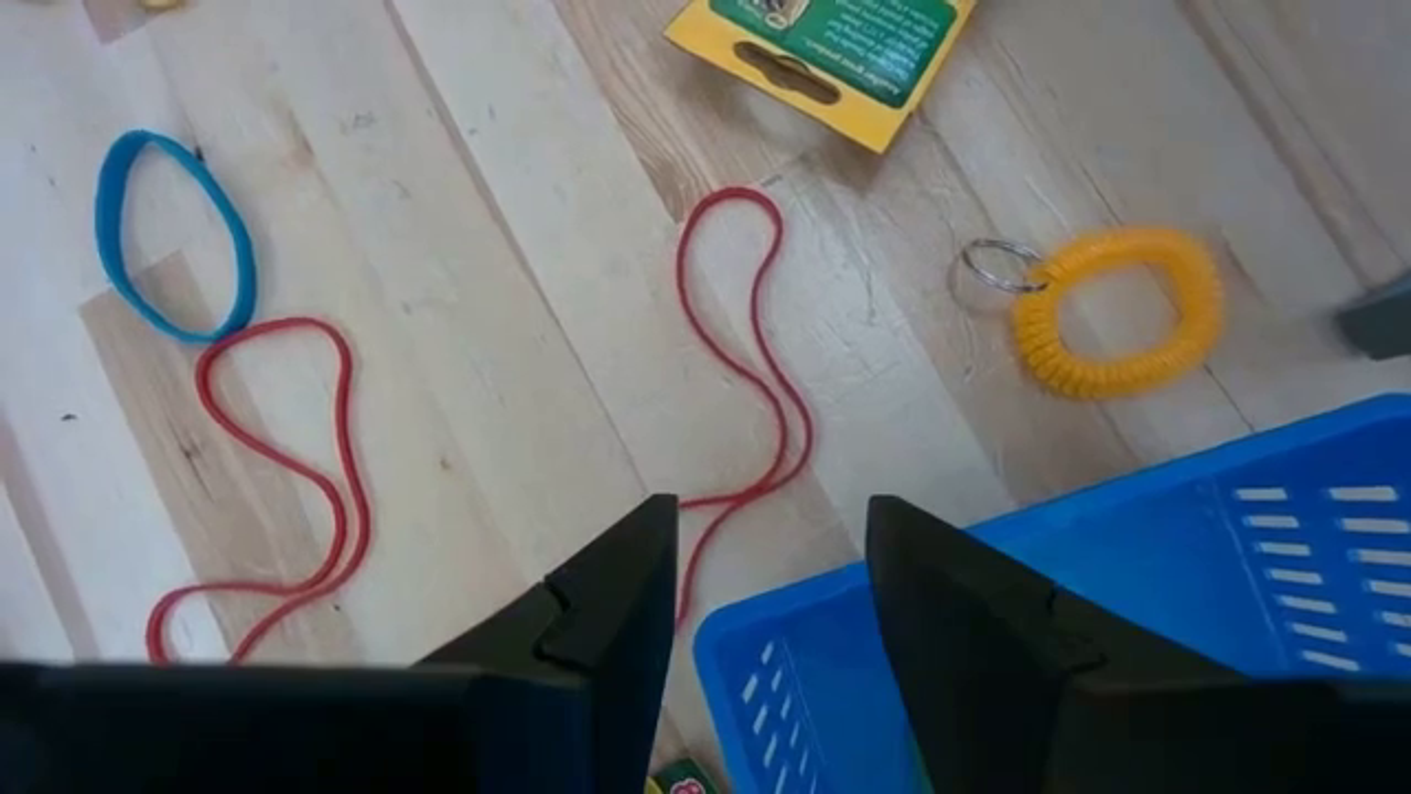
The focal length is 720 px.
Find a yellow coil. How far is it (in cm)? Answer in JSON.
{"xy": [1085, 378], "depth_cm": 19.4}
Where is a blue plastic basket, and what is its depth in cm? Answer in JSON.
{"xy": [1237, 548], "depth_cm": 19.0}
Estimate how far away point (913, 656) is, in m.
0.09
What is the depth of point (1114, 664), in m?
0.06
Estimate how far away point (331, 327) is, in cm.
21.6
